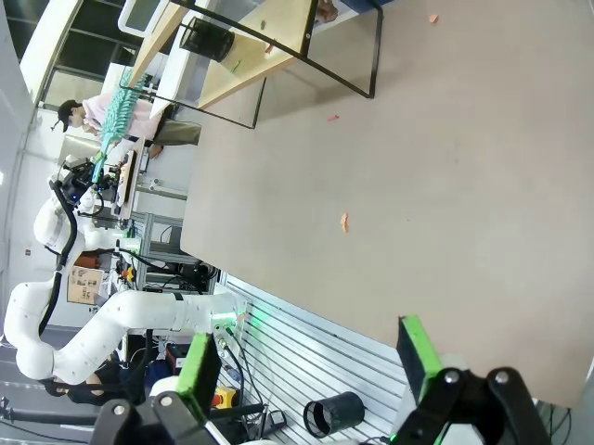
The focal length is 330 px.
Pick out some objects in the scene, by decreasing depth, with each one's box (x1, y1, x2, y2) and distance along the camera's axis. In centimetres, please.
- cardboard box: [67, 266, 104, 305], 276.1 cm
- yellow device: [215, 387, 239, 409], 94.8 cm
- black cylindrical container: [180, 18, 235, 62], 63.6 cm
- black cylindrical container: [303, 392, 365, 438], 61.6 cm

